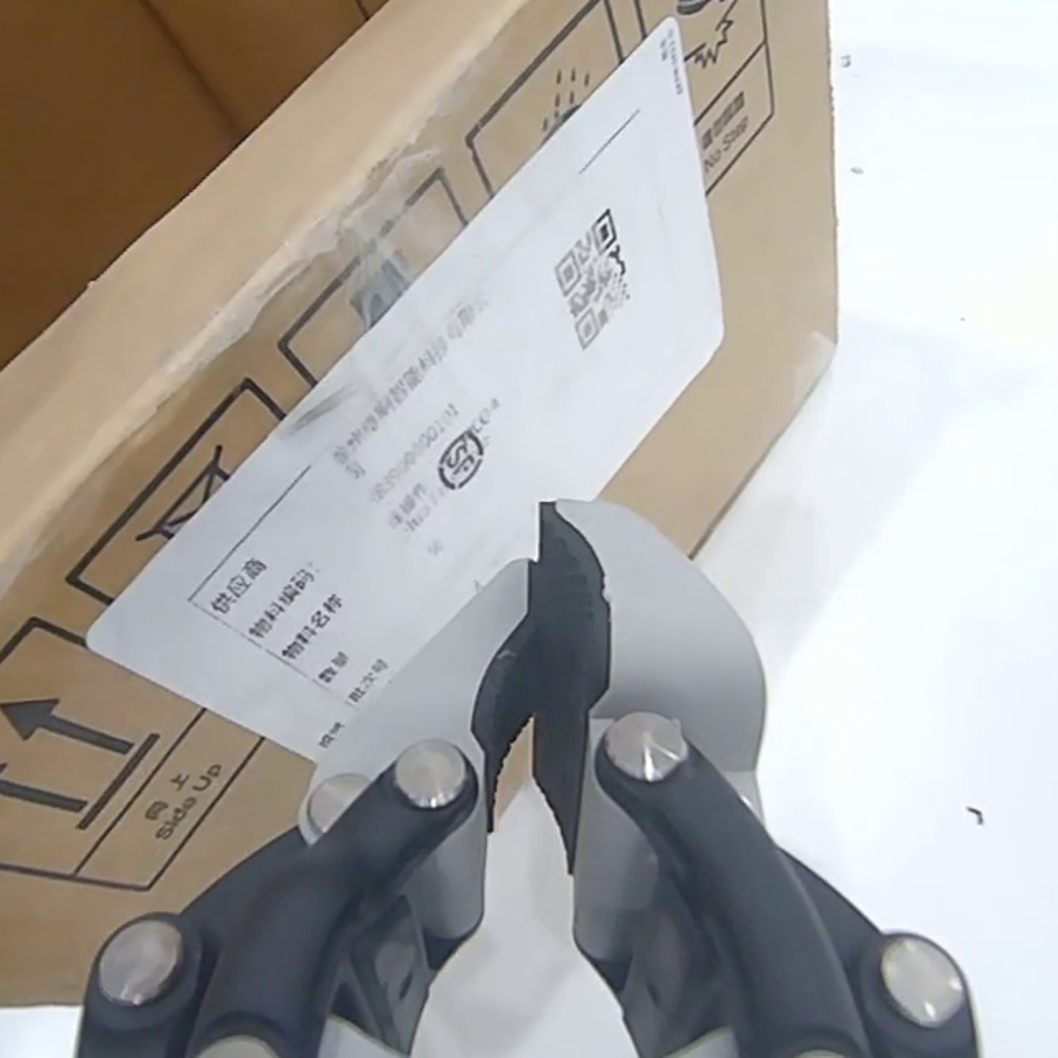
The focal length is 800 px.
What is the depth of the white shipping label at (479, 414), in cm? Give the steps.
Actual span ~ 12.9 cm
Endpoints: (204, 706), (701, 180)
Apparent span = sqrt((701 - 204)**2 + (706 - 180)**2) = 724 px
Depth = focal length * actual span / apparent span = 800 * 12.9 / 724 = 14.3 cm
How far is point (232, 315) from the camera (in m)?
0.094
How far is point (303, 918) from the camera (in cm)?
6.9
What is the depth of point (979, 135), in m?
0.271
